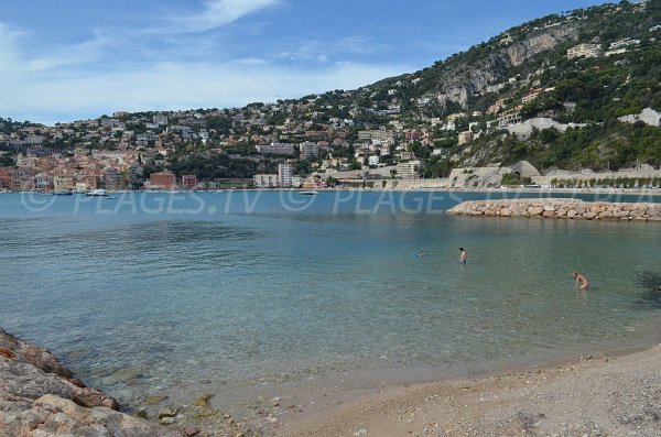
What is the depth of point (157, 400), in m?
8.281
